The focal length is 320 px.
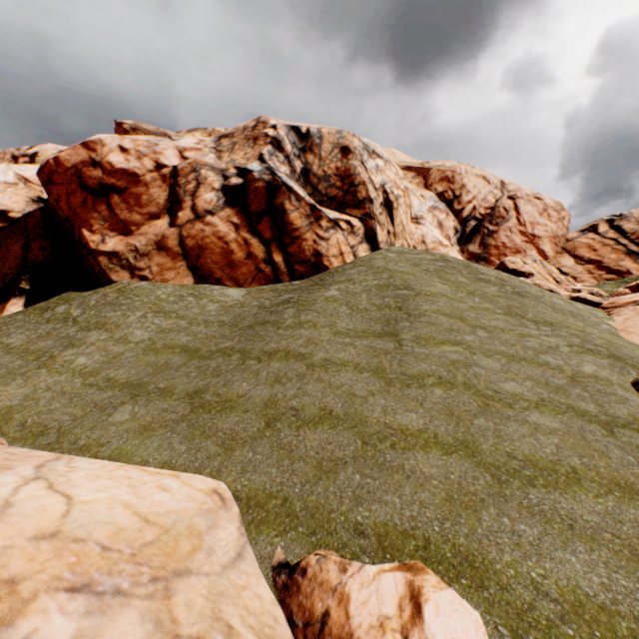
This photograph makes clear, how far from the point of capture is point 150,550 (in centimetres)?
520

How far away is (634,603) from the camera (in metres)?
4.96

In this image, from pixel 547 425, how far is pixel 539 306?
14.0 m

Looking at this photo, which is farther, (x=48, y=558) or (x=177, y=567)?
(x=177, y=567)

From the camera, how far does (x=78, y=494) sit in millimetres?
5570

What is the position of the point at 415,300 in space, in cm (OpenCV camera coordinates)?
(558, -113, 1850)

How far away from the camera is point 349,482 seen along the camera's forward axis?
733 centimetres

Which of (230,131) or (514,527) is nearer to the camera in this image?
(514,527)

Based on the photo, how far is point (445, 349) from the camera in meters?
13.1

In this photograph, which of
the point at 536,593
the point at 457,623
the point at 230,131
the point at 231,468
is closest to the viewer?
the point at 457,623

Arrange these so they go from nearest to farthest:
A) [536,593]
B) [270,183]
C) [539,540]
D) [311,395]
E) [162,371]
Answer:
[536,593] → [539,540] → [311,395] → [162,371] → [270,183]

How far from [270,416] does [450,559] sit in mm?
5907

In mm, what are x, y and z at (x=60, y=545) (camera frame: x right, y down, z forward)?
(-3738, 3263, 4609)

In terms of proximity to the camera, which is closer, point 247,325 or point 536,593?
point 536,593

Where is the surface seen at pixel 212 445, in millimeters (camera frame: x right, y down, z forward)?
(-3058, 3598, 9102)

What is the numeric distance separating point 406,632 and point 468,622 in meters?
1.05

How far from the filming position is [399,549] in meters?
5.86

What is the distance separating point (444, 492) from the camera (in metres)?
6.86

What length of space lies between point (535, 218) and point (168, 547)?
2398 inches

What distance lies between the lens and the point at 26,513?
4844 millimetres

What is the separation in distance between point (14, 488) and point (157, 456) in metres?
3.91

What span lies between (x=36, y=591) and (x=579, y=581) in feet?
26.1

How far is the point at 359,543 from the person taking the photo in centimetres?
608
